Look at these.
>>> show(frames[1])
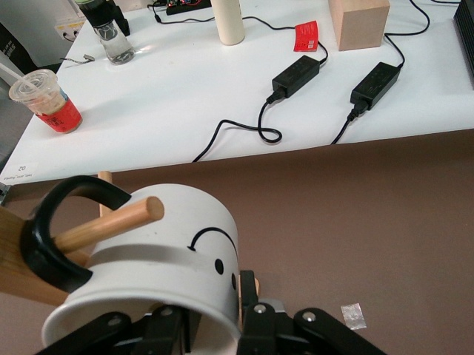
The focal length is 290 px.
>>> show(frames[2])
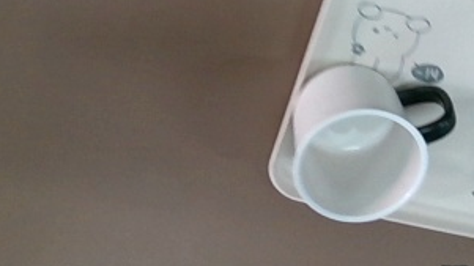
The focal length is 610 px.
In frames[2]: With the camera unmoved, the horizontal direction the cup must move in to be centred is left.
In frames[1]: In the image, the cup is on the left.
